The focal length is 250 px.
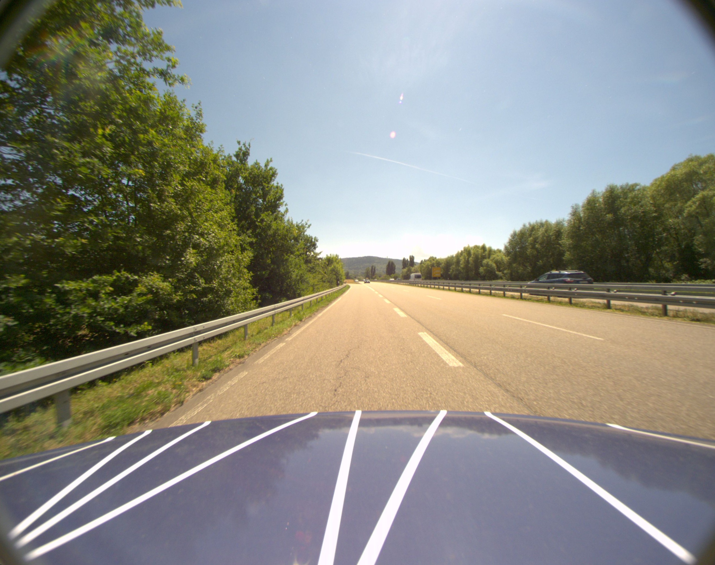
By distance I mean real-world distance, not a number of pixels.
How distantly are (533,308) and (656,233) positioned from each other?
93.4 feet

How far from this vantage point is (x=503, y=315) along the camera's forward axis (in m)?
10.5

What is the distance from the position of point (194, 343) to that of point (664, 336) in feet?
36.0

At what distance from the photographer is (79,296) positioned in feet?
13.6

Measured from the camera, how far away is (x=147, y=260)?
232 inches

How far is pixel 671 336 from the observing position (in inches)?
251

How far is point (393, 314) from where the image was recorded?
1181 cm

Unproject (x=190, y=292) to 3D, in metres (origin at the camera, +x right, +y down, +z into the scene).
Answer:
(-4.33, 0.18, 6.44)

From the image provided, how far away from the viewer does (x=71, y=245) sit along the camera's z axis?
14.3 feet

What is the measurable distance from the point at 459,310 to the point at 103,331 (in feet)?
40.2

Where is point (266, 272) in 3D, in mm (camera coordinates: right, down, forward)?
(-5147, -725, 13987)

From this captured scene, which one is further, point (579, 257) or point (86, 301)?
point (579, 257)

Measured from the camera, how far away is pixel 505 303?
15.0 m

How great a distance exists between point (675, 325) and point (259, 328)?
13268mm

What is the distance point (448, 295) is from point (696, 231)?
27.3 meters

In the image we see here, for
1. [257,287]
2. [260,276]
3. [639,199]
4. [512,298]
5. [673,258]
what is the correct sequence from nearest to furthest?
[260,276], [257,287], [512,298], [639,199], [673,258]

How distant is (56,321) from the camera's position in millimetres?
4240

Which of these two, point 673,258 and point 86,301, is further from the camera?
point 673,258

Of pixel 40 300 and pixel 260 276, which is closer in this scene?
pixel 40 300

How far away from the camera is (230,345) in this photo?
6661 millimetres

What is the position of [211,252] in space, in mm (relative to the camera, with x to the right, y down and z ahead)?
(-4183, -922, 7104)

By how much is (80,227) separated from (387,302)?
15.0 m

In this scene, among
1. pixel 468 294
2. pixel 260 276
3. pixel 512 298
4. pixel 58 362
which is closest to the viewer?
pixel 58 362
